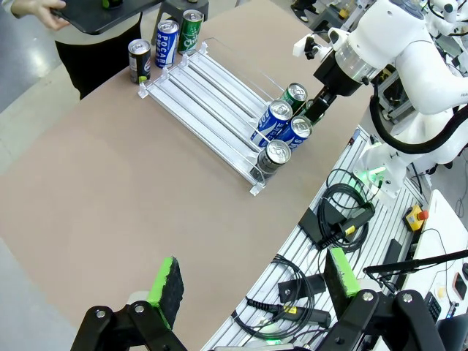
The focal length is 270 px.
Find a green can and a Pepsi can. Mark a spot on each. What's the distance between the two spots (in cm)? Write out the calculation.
Green can: at (295, 95), depth ~ 55.7 cm
Pepsi can: at (168, 28), depth ~ 54.2 cm
Gap across the image ~ 33.4 cm
Depth gap = 55.7 - 54.2 = 1.5 cm
Distance = sqrt(gap across the image**2 + depth gap**2) = sqrt(33.4**2 + 1.5**2) = 33.4 cm
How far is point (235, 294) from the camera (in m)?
0.526
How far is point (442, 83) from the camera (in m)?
0.314
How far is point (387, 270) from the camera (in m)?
0.615
